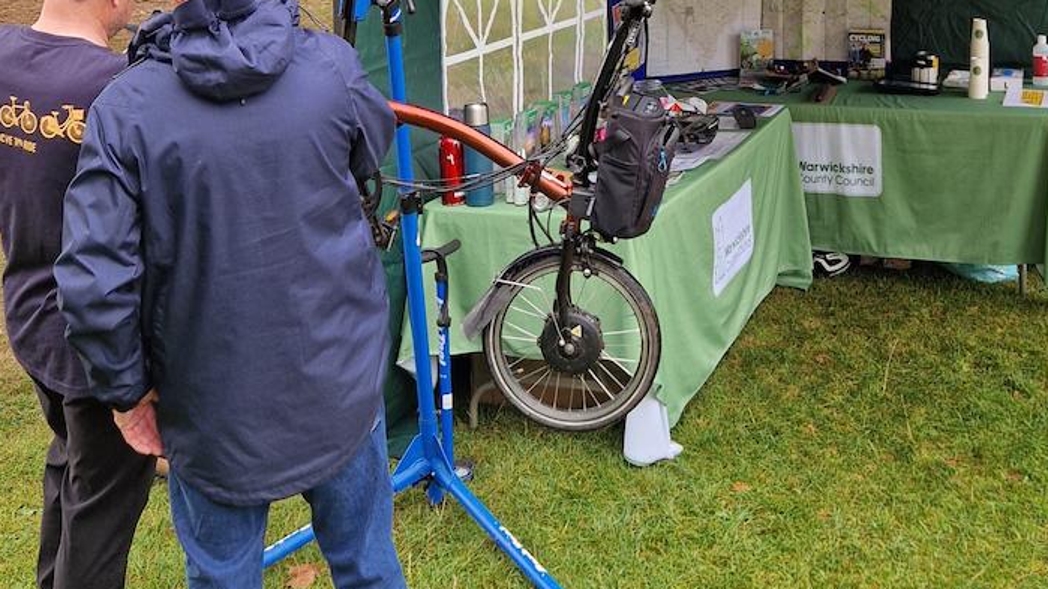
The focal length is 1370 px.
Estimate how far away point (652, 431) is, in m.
3.943
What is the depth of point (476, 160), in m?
3.971
